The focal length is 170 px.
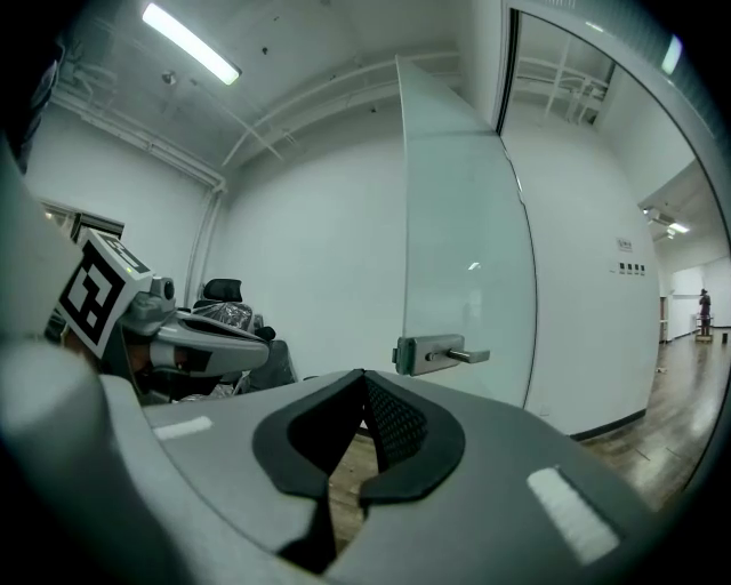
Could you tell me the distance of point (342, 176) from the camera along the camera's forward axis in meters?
1.408

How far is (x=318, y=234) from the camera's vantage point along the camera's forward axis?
1406 millimetres

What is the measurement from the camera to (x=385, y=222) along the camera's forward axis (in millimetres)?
1223

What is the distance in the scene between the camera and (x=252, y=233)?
1.725 m

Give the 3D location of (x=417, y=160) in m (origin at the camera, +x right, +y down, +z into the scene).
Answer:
(0.128, -0.326, 0.368)

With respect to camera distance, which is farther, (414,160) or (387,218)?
(387,218)

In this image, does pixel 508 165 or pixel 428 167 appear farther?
pixel 508 165

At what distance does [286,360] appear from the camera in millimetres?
1303

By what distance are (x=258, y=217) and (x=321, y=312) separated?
4.651 feet

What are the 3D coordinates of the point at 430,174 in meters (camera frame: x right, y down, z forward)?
(0.162, -0.295, 0.381)

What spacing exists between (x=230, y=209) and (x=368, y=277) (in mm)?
2415

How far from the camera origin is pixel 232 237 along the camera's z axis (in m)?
1.875

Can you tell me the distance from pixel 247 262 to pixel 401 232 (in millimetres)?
1666

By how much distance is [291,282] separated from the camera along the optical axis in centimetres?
144.2

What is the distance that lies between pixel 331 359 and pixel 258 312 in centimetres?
91.1

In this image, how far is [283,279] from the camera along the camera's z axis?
147.9 centimetres

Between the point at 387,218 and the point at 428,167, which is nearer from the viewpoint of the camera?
the point at 428,167
